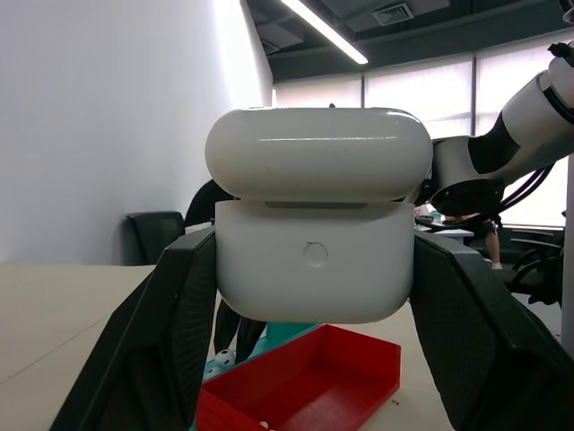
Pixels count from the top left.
Q: When you look at this picture and think about how far things are from the camera, which would you say is nearer, point (495, 183) or point (279, 284)?
A: point (279, 284)
Q: Estimate the camera's range to point (286, 150). In millimeters, please. Just the number.
A: 76
Q: Quick one: depth of point (311, 205), in millimeters? Just the number.
A: 87
Q: Who's farther from the camera here, point (250, 154) or point (471, 163)?
A: point (471, 163)
Q: Give the depth of point (279, 219) relative to the camera. In millimeters, please. Just the number.
A: 87
Q: Estimate how far point (250, 154) lies from point (311, 205) in the physical scene. In millimeters, please. Just the number.
A: 20
Q: I want to know how far point (286, 150) is from point (279, 219). In millimeters, please. Just the number.
A: 19
Q: I'm wondering how far point (471, 163) is from point (279, 284). In millimeters, please. Just the number.
A: 324
